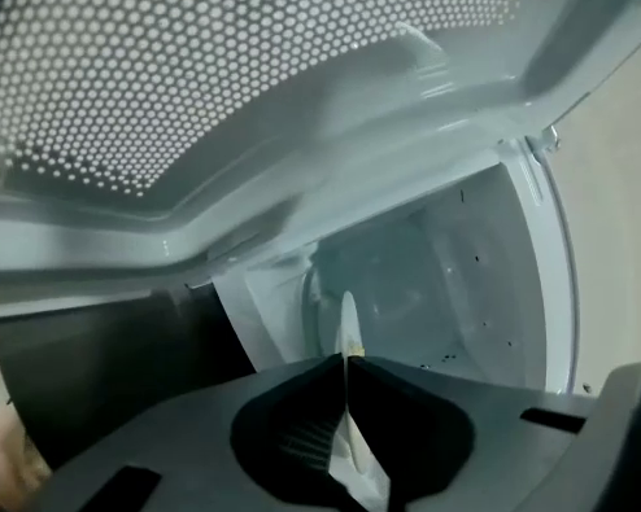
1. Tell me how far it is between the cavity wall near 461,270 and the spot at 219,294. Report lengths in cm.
28.8
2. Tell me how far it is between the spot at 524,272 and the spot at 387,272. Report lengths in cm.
24.2
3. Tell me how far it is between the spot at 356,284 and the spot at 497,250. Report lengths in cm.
24.2
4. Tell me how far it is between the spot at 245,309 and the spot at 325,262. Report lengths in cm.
23.9
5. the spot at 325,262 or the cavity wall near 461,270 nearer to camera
cavity wall near 461,270
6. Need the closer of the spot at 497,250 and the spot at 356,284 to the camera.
spot at 497,250
